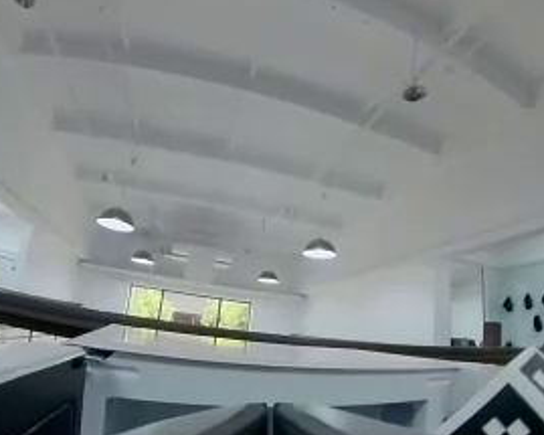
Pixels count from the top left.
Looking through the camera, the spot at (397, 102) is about 3.64 meters away.
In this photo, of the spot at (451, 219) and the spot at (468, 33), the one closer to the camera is the spot at (468, 33).
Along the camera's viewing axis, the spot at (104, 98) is 4.08 meters out.
